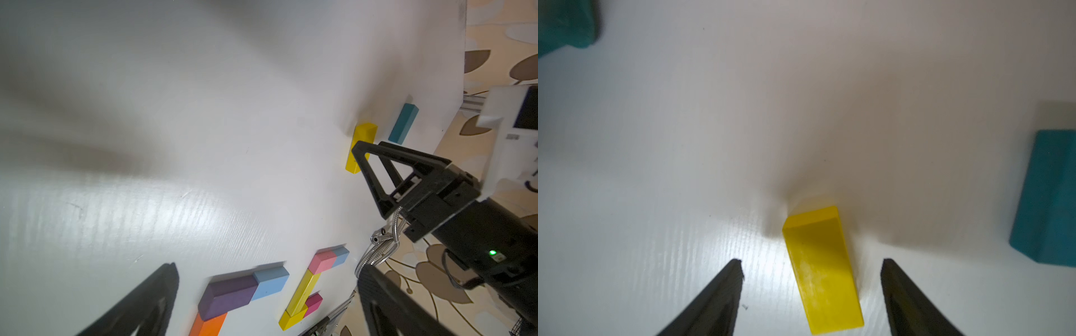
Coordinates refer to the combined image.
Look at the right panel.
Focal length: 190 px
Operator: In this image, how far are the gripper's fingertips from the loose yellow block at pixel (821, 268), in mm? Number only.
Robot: 8
